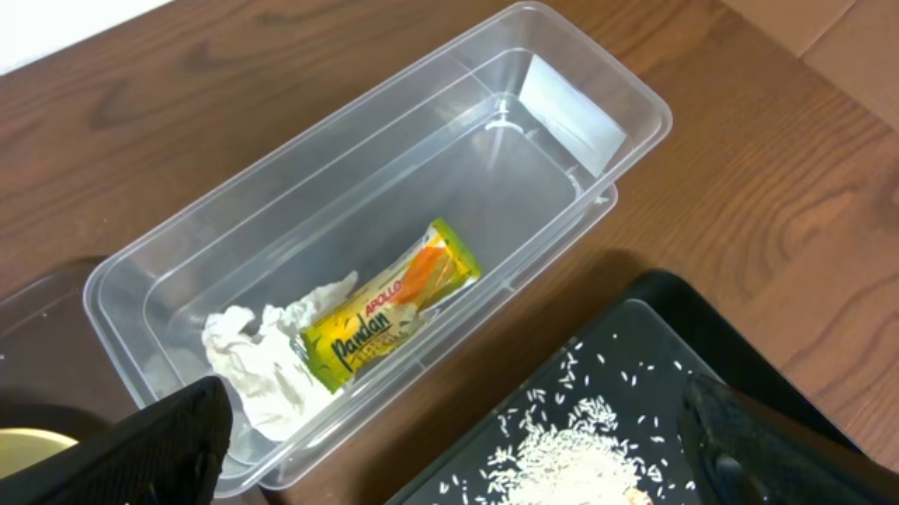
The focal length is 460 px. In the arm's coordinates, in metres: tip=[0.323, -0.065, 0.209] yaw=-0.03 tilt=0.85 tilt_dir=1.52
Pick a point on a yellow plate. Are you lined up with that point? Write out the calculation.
Yellow plate: at (30, 443)
Where the gripper would land, going straight down: (436, 444)
Offset right in the picture ≈ -0.237 m
Offset up in the picture ≈ -0.004 m
Picture right, in the arm's axes = (cos(yaw), sin(yaw)) = (cos(-0.03), sin(-0.03)) = (1.000, -0.030)
Picture up, in the arm's axes = (-sin(yaw), cos(yaw)) = (0.030, 1.000)
Move = offset right × picture right + offset up × picture up = -0.237 × (1.000, -0.030) + (-0.004) × (0.030, 1.000) = (-0.237, 0.003) m
Target = tip + move = (0.323, -0.065) + (-0.237, 0.003) = (0.086, -0.062) m
Length of the move = √((-0.237)² + 0.003²) = 0.237 m
Lined up (within 0.02 m)? 0.237 ≥ 0.02, so no
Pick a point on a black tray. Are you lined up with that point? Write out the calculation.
Black tray: at (663, 338)
Where the gripper would land, going straight down: (436, 444)
Offset right in the picture ≈ 0.158 m
Offset up in the picture ≈ 0.069 m
Picture right, in the arm's axes = (cos(yaw), sin(yaw)) = (cos(-0.03), sin(-0.03)) = (1.000, -0.030)
Picture up, in the arm's axes = (-sin(yaw), cos(yaw)) = (0.030, 1.000)
Move = offset right × picture right + offset up × picture up = 0.158 × (1.000, -0.030) + 0.069 × (0.030, 1.000) = (0.160, 0.064) m
Target = tip + move = (0.323, -0.065) + (0.160, 0.064) = (0.483, -0.001) m
Length of the move = √(0.160² + 0.064²) = 0.172 m
Lined up (within 0.02 m)? 0.172 ≥ 0.02, so no
